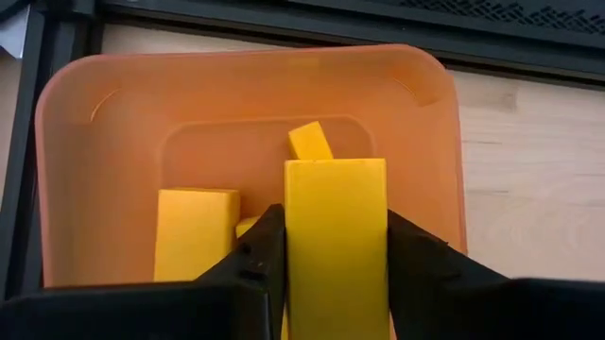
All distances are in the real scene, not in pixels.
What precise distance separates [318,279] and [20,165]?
0.136m

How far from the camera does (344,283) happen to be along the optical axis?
0.295 ft

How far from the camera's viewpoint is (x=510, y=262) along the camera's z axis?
0.166 metres

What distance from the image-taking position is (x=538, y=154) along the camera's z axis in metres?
0.169

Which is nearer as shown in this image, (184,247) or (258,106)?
(184,247)

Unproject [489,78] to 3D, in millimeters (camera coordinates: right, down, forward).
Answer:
(102, -53, 169)

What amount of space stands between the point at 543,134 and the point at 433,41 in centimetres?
8.4

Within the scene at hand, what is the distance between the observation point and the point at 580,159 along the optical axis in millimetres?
171

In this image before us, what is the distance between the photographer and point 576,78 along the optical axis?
0.169 meters

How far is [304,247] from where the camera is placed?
8.9 cm

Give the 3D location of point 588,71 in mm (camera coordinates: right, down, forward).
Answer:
(147, -53, 158)

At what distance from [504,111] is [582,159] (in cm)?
5.3

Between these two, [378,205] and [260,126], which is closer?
[378,205]

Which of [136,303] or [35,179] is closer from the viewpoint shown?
[136,303]

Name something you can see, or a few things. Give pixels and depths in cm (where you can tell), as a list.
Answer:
- yellow block (336, 227): 8.9 cm
- orange tray (113, 142)

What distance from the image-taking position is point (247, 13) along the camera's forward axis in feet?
0.468

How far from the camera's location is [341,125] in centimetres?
15.9

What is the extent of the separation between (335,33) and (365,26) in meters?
0.016
